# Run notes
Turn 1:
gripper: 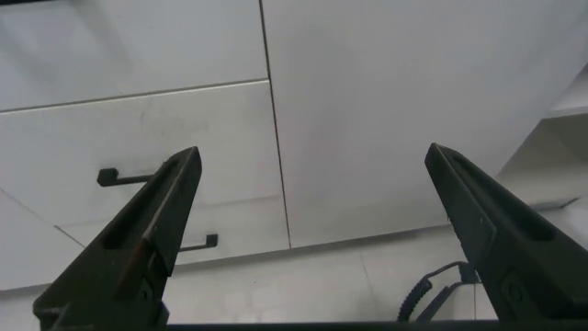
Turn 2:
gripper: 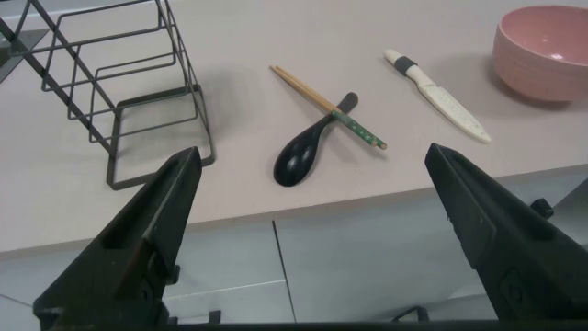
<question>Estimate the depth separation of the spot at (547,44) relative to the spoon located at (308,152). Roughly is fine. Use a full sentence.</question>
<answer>Behind the spoon located at (308,152), at a greater camera distance, sits the spot at (547,44), by 10cm.</answer>
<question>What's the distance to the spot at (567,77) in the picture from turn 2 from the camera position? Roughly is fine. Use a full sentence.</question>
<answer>The photo places the spot at (567,77) in the picture from turn 2 at a depth of 32cm.</answer>
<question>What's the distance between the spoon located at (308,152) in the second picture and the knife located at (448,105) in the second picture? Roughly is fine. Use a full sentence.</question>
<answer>The distance from the spoon located at (308,152) in the second picture to the knife located at (448,105) in the second picture is 20cm.</answer>
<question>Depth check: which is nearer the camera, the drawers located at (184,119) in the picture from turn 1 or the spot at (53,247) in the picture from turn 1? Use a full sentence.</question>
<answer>Measured from the camera, the closer of the drawers located at (184,119) in the picture from turn 1 and the spot at (53,247) in the picture from turn 1 is the drawers located at (184,119) in the picture from turn 1.</answer>
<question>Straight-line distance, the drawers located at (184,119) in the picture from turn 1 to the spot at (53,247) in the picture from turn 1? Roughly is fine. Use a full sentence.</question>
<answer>The drawers located at (184,119) in the picture from turn 1 and the spot at (53,247) in the picture from turn 1 are 40cm apart.</answer>
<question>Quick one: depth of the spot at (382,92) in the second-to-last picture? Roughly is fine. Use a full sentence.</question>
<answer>The camera sees the spot at (382,92) in the second-to-last picture at a depth of 36cm.</answer>
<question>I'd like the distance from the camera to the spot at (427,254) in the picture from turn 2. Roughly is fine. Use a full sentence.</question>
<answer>The range from the camera to the spot at (427,254) in the picture from turn 2 is 49cm.</answer>
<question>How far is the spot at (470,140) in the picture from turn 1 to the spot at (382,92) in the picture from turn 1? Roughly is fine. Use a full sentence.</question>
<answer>As the crow flies, the spot at (470,140) in the picture from turn 1 to the spot at (382,92) in the picture from turn 1 is 19cm.</answer>
